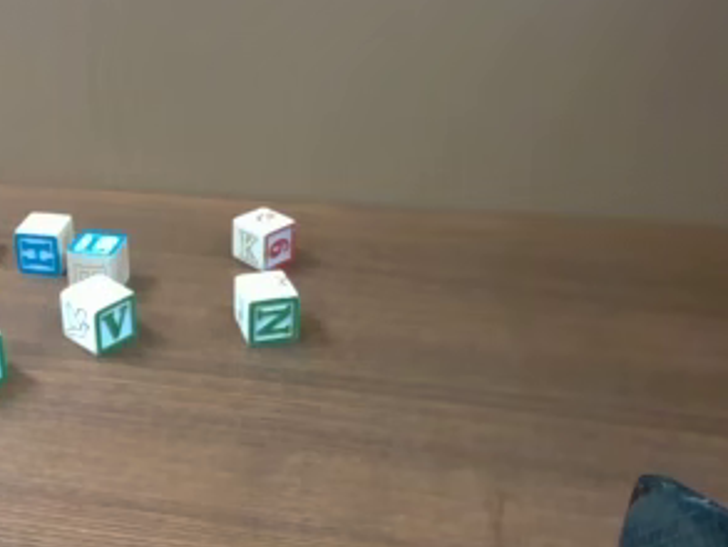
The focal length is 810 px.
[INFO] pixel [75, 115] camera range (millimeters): 603
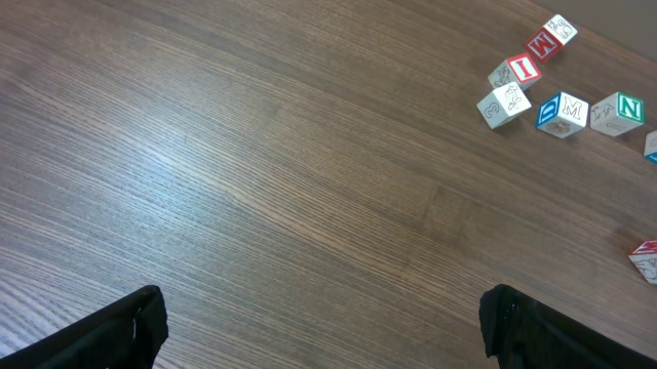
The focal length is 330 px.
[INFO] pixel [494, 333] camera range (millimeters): 93
